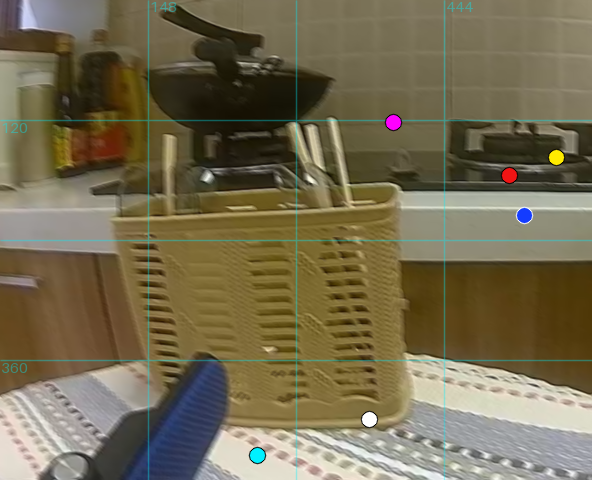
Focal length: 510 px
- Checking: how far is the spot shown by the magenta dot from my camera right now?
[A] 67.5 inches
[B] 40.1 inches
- B
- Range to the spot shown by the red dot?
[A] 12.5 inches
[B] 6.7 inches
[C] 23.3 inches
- C
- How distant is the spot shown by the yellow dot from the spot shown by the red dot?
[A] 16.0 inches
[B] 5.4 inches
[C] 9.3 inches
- B
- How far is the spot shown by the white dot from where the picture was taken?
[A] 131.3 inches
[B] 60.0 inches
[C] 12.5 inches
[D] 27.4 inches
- C
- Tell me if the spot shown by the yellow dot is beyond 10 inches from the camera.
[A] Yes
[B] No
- A
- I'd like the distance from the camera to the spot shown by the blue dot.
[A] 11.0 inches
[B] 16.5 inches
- B
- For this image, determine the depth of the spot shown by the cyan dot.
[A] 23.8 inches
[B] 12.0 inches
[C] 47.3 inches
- B
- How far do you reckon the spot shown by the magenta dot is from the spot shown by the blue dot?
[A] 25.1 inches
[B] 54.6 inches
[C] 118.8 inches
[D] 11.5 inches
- A
